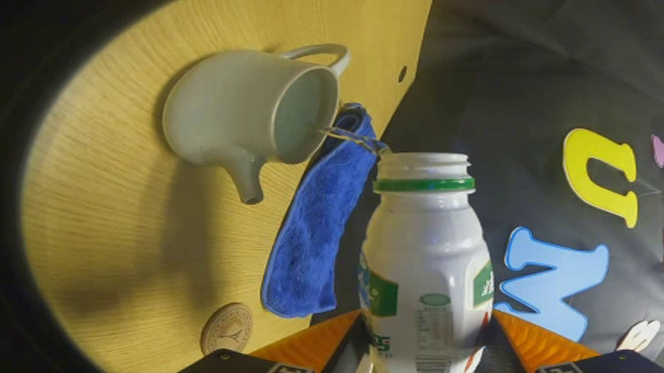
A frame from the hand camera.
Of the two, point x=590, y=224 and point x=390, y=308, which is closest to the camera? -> point x=390, y=308
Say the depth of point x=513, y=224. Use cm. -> 47.2
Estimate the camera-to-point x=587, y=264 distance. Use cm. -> 35.9
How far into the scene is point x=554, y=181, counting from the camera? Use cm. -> 43.8
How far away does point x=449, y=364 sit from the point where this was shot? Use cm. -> 8.1
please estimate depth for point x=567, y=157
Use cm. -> 43.0
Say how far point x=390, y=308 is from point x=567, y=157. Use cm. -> 66.0
